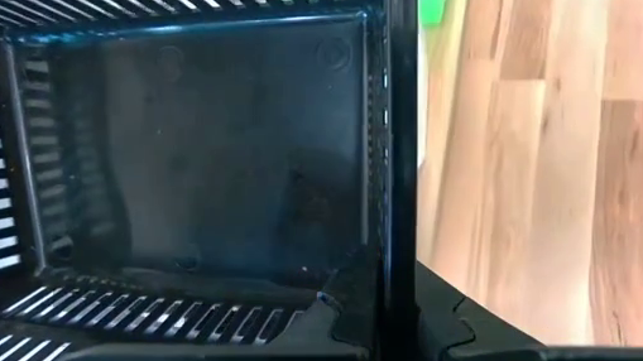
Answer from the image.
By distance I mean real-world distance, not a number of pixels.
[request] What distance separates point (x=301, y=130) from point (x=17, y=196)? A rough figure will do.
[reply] ~16 cm
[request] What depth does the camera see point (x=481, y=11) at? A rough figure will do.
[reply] 40 cm from the camera.
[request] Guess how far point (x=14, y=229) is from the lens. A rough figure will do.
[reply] Somewhere near 23 cm.
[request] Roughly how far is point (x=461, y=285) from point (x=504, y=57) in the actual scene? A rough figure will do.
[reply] Roughly 21 cm in a straight line.
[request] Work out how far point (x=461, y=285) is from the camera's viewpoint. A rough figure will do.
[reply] Approximately 33 cm.
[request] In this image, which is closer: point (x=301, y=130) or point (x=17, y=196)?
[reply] The closer one is point (x=301, y=130).
